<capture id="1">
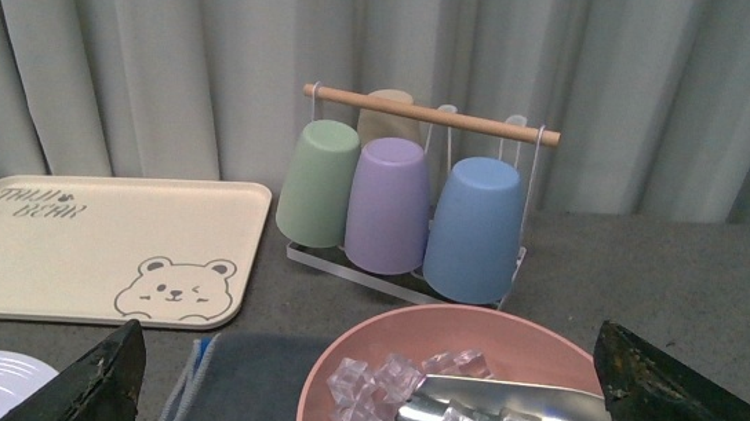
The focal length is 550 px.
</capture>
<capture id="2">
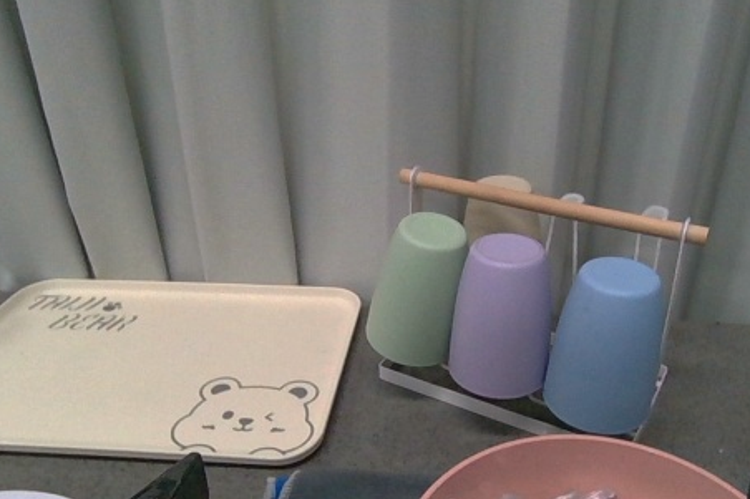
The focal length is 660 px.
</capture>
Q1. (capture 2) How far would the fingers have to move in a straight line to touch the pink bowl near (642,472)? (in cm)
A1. 31.0 centimeters

